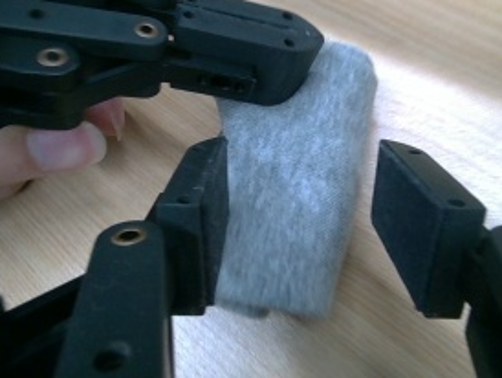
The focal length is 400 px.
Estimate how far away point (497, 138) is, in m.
0.128
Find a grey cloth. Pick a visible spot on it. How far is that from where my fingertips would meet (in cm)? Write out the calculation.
Where the fingertips would meet: at (299, 188), depth ≈ 11.2 cm
Grey cloth: at (297, 140), depth ≈ 11.4 cm
Forward = object depth − fingertip depth = 11.4 − 11.2 = 0.2 cm
Right of the fingertips ≈ 0.0 cm
Down from the fingertips ≈ -1.4 cm
Total distance = √(forward² + right² + down²) = √(0.2² + 0.0² + (-1.4)²) = 1.4 cm
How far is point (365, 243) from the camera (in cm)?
12.5
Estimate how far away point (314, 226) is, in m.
0.106
